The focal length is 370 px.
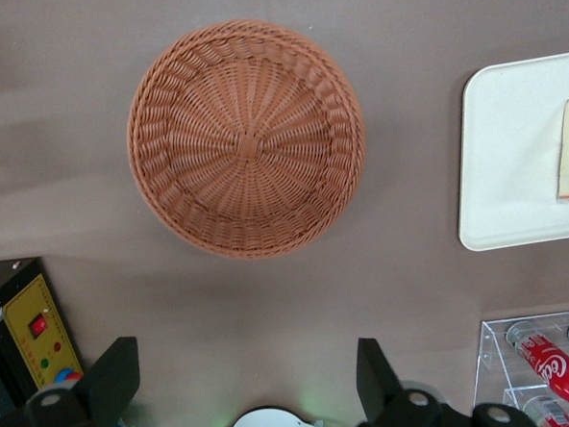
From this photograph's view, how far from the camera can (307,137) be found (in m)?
0.499

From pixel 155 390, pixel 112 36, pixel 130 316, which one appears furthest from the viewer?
pixel 155 390

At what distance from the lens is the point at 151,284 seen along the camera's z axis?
1.932ft

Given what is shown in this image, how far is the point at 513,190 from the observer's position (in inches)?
21.63

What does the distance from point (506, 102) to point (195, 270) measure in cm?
50.3

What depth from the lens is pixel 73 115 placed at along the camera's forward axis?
49.3 cm

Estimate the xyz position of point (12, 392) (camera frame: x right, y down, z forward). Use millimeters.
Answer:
(-371, 245, 494)

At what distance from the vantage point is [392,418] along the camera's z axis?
0.095 meters

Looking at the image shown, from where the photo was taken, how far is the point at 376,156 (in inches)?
20.71

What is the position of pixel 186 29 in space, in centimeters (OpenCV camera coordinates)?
(-12.0, -22.6, 46.1)

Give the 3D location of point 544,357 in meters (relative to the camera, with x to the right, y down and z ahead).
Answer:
(0.386, 0.214, 0.551)

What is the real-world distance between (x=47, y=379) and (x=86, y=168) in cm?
32.1

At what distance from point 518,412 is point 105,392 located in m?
0.121

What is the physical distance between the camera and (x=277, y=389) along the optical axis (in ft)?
2.217

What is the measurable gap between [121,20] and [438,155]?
44.9 centimetres

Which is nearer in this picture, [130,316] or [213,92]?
[213,92]

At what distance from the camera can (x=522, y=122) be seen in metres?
0.514

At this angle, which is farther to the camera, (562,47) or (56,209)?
(56,209)

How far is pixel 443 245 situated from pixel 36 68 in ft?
2.033

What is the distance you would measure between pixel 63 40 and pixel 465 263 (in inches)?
25.45

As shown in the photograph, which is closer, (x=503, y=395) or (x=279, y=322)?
(x=279, y=322)

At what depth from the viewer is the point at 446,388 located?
687 millimetres

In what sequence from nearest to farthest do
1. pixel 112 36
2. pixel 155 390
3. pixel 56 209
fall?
pixel 112 36 → pixel 56 209 → pixel 155 390
